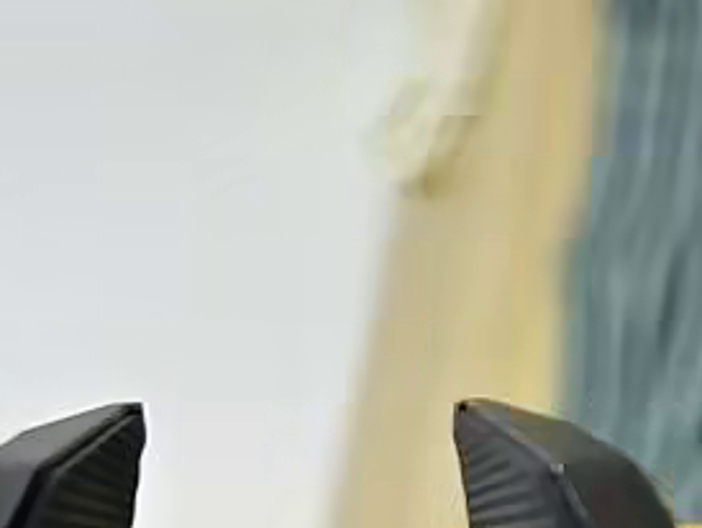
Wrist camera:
Input: So is the point at (121, 472) further from the camera than 3 centimeters, would you say?
Output: yes
Input: Of the point at (523, 426) and the point at (687, 319), is the latter farther from the camera?
Output: yes
Input: Estimate, in the real 3D scene, the distance from the point at (687, 319) to the point at (587, 49). Use centimeters. Round it. Number only.
Output: 20
Input: Measure how far the point at (580, 255) and the point at (6, 519) are from each other. Use centimeters. Round it. Number only.
Output: 35
